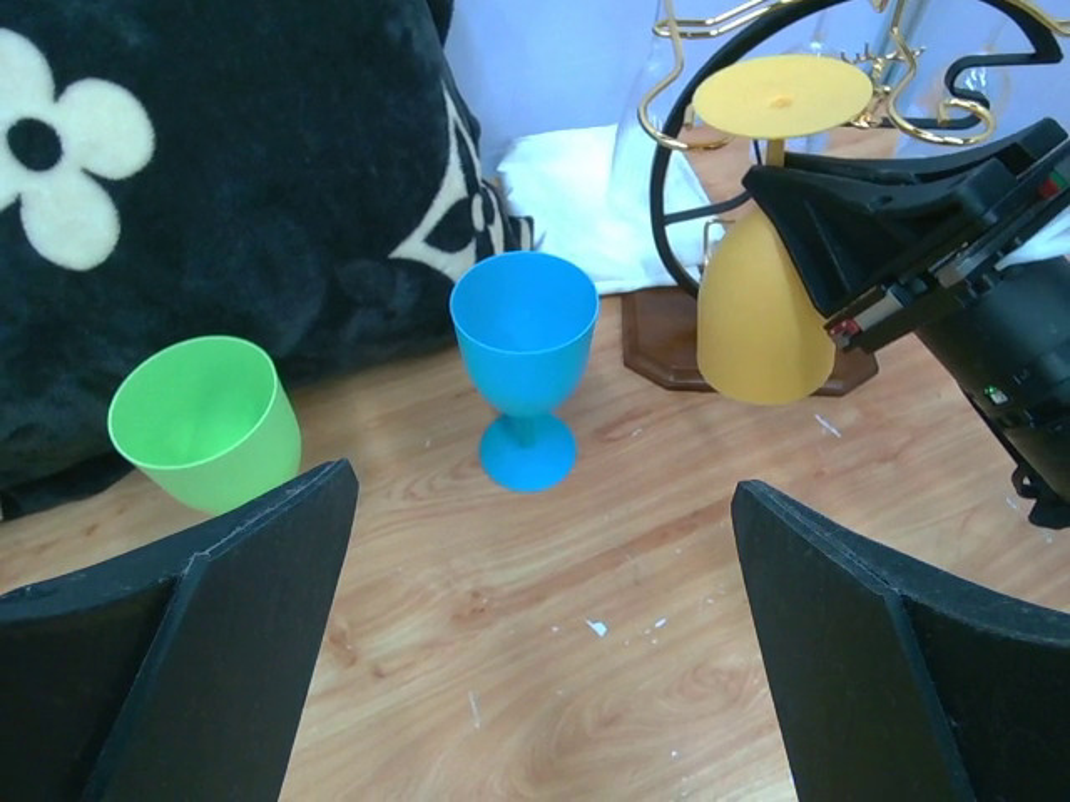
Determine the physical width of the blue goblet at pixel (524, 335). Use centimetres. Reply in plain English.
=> For the blue goblet at pixel (524, 335), the width is 7 centimetres.
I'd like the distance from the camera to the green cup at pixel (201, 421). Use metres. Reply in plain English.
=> Looking through the camera, the green cup at pixel (201, 421) is about 0.39 metres away.
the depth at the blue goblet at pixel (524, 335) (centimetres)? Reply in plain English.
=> From the viewpoint of this photo, the blue goblet at pixel (524, 335) is 43 centimetres away.
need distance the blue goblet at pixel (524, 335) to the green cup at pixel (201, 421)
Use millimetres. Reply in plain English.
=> The direct distance between the blue goblet at pixel (524, 335) and the green cup at pixel (201, 421) works out to 205 millimetres.
